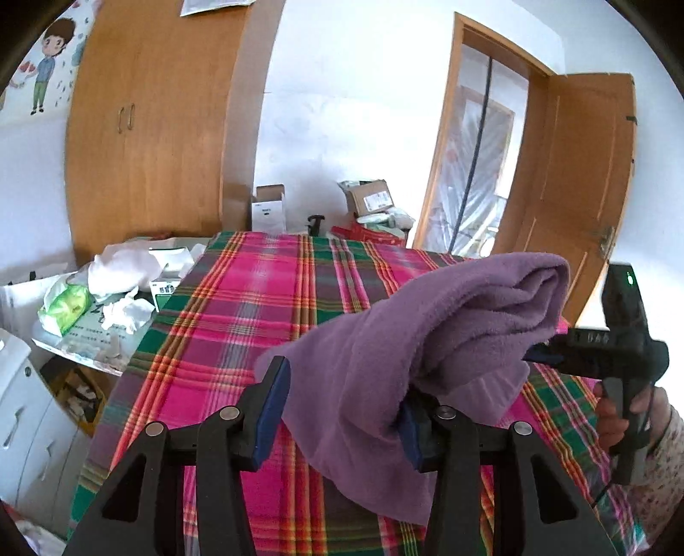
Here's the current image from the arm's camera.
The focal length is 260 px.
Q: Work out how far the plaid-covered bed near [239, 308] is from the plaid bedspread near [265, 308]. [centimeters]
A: About 3.4 centimeters.
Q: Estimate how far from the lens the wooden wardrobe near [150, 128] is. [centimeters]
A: Depth: 58.6 centimeters.
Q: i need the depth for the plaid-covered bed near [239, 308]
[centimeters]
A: I'd estimate 32.3 centimeters.
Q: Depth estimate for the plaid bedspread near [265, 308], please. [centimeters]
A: I'd say 33.2 centimeters.
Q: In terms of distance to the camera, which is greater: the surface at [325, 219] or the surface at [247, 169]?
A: That's the surface at [325, 219].
